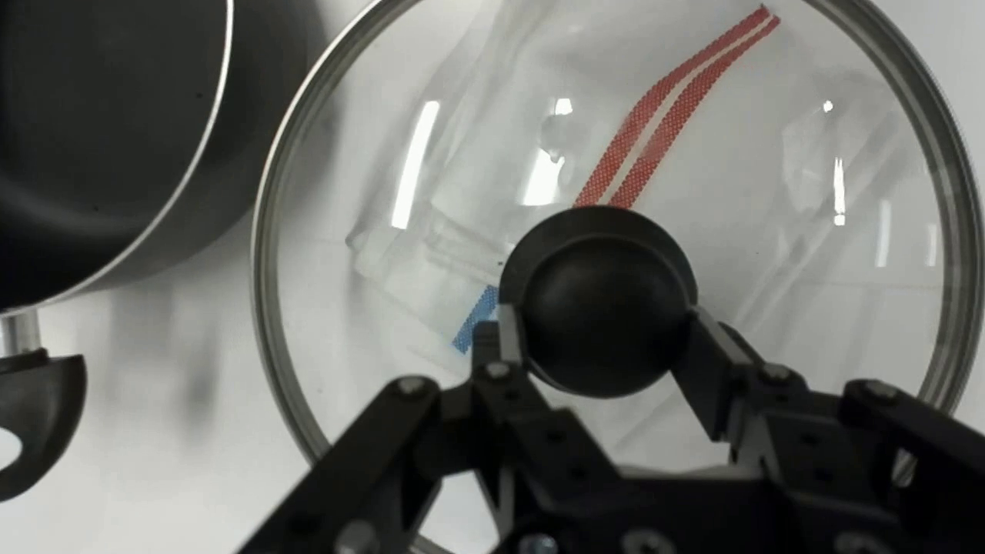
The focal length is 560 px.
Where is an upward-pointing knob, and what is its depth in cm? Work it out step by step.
Position in the image: (608, 300)
Edge pixels: (561, 212), (644, 388)
Apparent span = √((644 − 561)² + (388 − 212)²) = 195 px
Physical span ≈ 5.7 cm
Distance from the camera = focal length × physical span ÷ apparent span = 560 × 5.7 ÷ 195 = 16.4 cm
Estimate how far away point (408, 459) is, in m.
0.10
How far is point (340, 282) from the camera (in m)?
0.31
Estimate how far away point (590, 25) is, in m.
0.24
